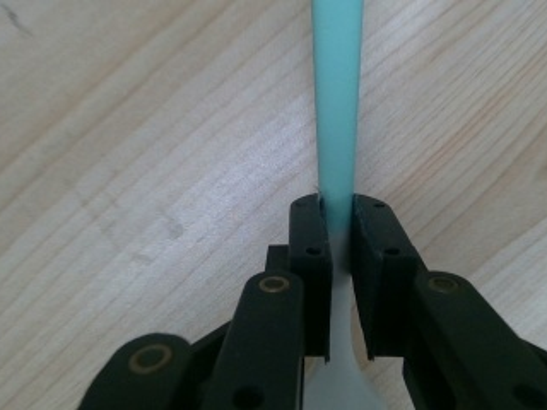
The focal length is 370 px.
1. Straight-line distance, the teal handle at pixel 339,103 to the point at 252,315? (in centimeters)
5.2 centimeters
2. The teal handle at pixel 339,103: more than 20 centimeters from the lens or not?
nope
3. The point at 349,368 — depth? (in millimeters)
115 millimeters
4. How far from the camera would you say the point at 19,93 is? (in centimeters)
14.1 centimeters
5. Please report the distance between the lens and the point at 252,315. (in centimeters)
6.3 centimeters
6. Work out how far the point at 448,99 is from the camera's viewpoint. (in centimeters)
12.7 centimeters
